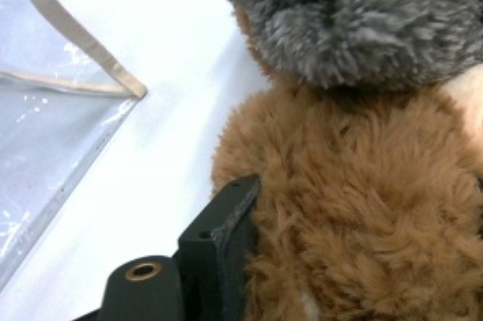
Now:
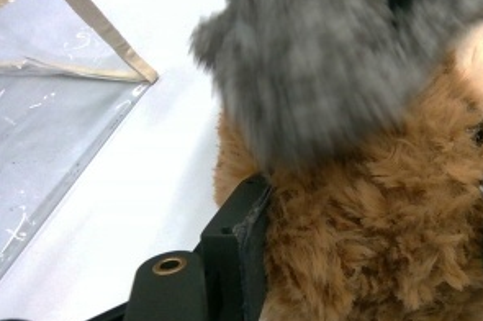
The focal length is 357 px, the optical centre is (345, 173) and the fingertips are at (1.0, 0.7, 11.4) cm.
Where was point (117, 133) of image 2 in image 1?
[105, 152]
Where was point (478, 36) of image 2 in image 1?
out of view
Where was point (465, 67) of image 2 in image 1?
[475, 130]
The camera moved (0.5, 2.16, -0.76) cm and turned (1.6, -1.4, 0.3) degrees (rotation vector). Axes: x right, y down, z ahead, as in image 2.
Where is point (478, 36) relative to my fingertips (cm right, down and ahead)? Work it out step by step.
Match in image 1: out of view, so can't triangulate
Estimated depth ≈ 10.4 cm
Right of the camera = (x - centre x) · depth / focal length = (478 - 345) · 10.4 / 357 = 3.9 cm
Down from the camera = (y - centre y) · depth / focal length = (36 - 173) · 10.4 / 357 = -4.0 cm
Offset = (right, down, depth) - fingertips = (3.9, -4.0, 10.4) - (1.0, 0.7, 11.4) = (2.9, -4.7, -1.0) cm
Between the fingers? no
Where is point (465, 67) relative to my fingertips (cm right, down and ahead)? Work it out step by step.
Match in image 1: (475, 130)
Lens distortion: small
Without the rotation = (475, 130) rotated by (-1.6, 1.4, -0.3) degrees = (484, 139)
Parallax in y = 139 - 67 = 72 px
Pixels from centre = 139 - 173 = -34 px
Depth = (focal length · move down - pixels from centre · move ahead) / parallax = (357 · 2.16 - (-34) · (-0.76)) / 72 = (771.12 - 25.84) / 72 = 745.28 / 72 = 10.4 cm
Right of the camera = (x - centre x) · depth / focal length = (465 - 345) · 10.4 / 357 = 3.5 cm
Down from the camera = (y - centre y) · depth / focal length = (67 - 173) · 10.4 / 357 = -3.1 cm
Offset = (right, down, depth) - fingertips = (3.5, -3.1, 10.4) - (1.0, 0.7, 11.4) = (2.5, -3.8, -1.0) cm
Between the fingers? no
